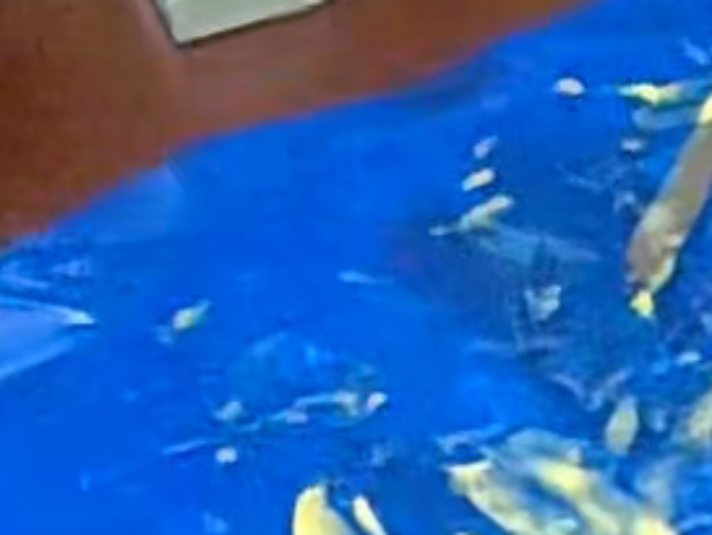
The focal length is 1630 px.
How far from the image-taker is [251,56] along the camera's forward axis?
1015mm

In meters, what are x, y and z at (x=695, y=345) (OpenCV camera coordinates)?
(0.145, 0.033, 0.690)

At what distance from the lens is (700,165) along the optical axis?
76.2 cm

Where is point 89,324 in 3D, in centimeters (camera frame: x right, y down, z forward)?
(-11.5, 2.5, 70.9)

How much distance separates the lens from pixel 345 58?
1.034 meters

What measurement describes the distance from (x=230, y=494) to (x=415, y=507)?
7.5 centimetres

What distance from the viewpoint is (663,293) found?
27.91 inches

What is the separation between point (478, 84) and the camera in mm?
822

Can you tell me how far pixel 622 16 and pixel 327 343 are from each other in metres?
0.270

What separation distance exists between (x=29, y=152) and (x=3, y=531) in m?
0.377

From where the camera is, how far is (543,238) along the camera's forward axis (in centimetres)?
73.9

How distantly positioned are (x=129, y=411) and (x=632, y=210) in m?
0.246

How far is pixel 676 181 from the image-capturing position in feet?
2.484

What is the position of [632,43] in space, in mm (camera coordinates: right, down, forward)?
(142, -115, 831)

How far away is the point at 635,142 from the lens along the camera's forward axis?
778 millimetres

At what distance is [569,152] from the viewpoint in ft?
2.555

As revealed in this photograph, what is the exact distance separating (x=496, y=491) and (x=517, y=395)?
51 mm

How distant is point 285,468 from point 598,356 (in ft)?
0.466
